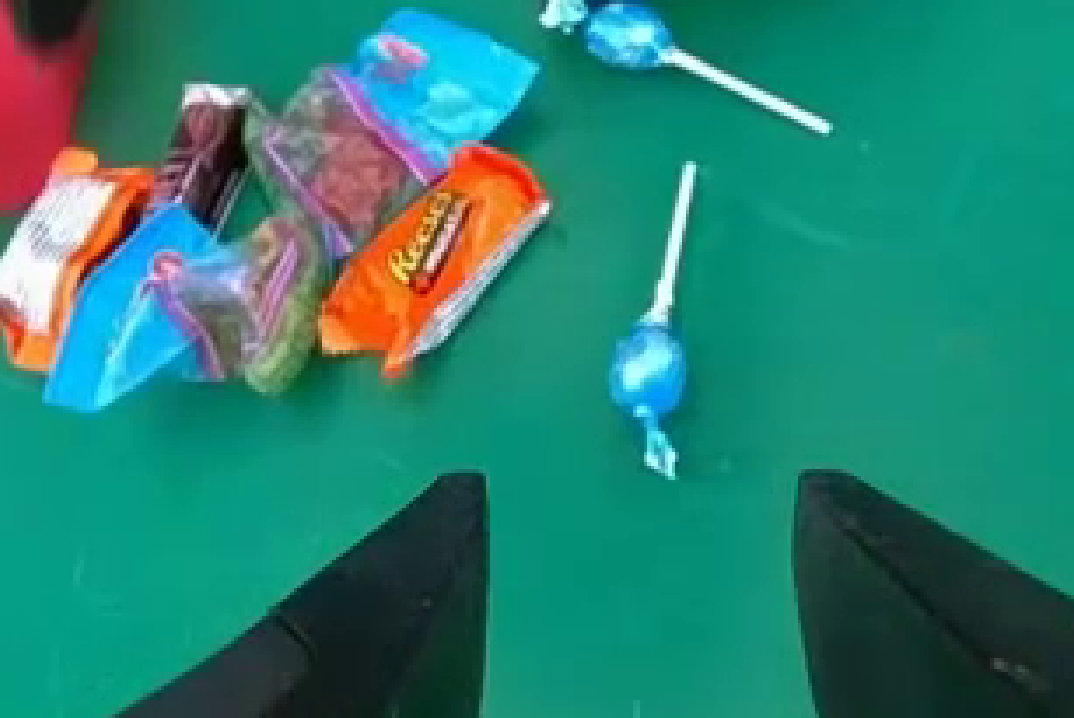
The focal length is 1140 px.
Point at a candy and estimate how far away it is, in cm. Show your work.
Location: (425, 271)
Endpoints: (348, 353), (526, 169)
Size in the image = sqrt((526 - 348)^2 + (353 - 169)^2) = 256 px
Real size ≈ 7.1 cm
Distance = focal length * real size / size in the image = 1140 * 7.1 / 256 = 31.6 cm
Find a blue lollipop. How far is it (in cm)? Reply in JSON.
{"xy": [648, 355], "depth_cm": 27.6}
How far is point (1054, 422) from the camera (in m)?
0.258
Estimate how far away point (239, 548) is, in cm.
29.8
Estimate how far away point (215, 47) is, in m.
0.412
